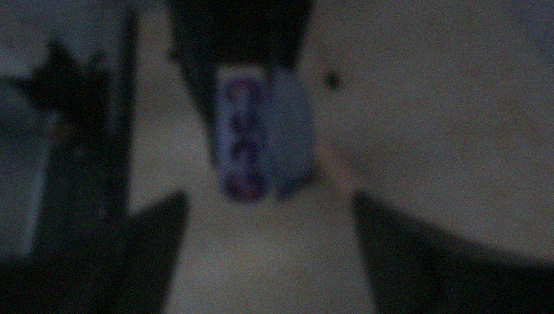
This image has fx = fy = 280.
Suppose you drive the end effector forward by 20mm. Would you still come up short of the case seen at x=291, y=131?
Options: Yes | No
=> No
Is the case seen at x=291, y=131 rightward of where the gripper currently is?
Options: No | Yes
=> Yes
